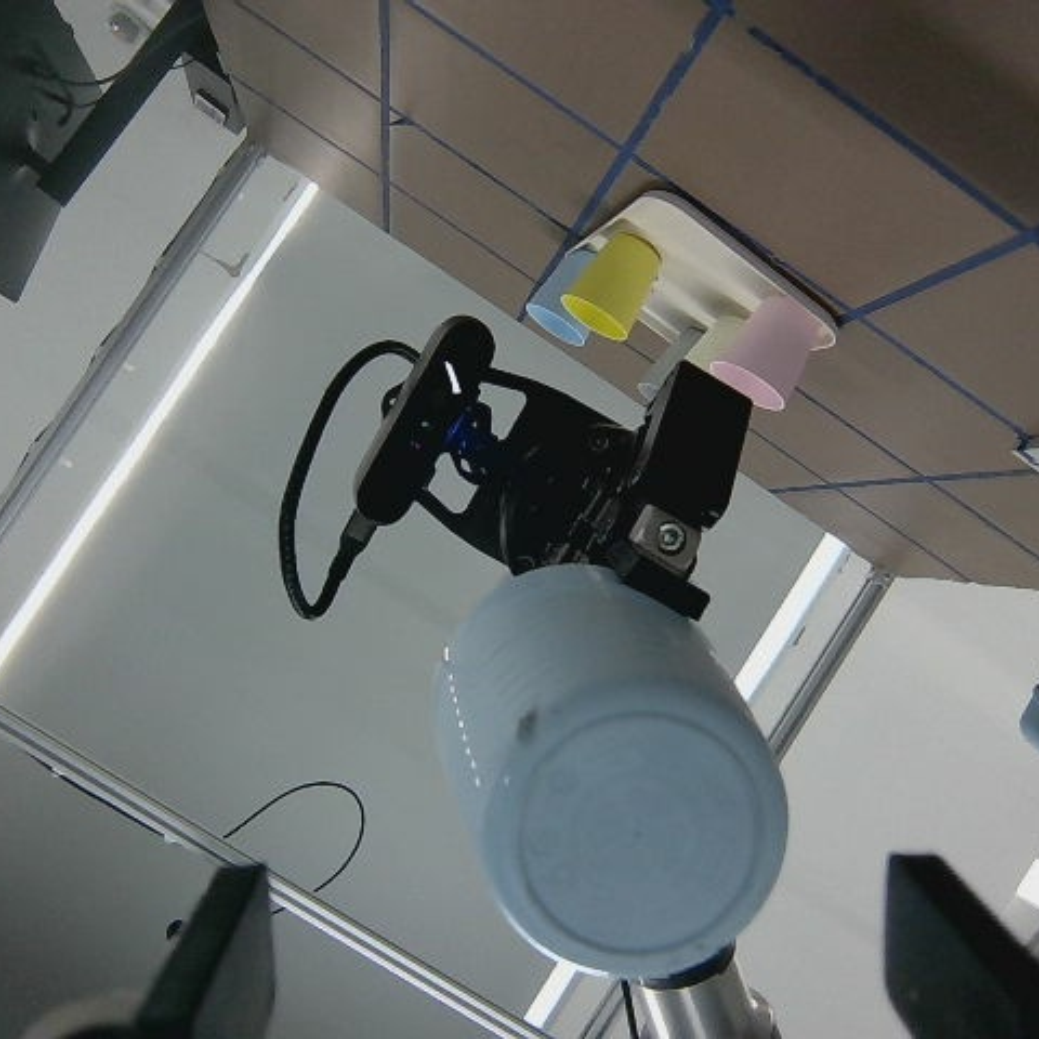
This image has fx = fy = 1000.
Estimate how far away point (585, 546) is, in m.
0.313
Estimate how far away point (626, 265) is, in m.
0.977
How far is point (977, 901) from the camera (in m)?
0.129
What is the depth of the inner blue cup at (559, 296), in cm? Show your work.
Real size ≈ 8.5 cm
Edges: (556, 337), (562, 259)
Size in pixels = sqrt((562 - 556)^2 + (337 - 259)^2) = 78 px
Distance = focal length * real size / size in pixels = 1000 * 8.5 / 78 = 109.0 cm
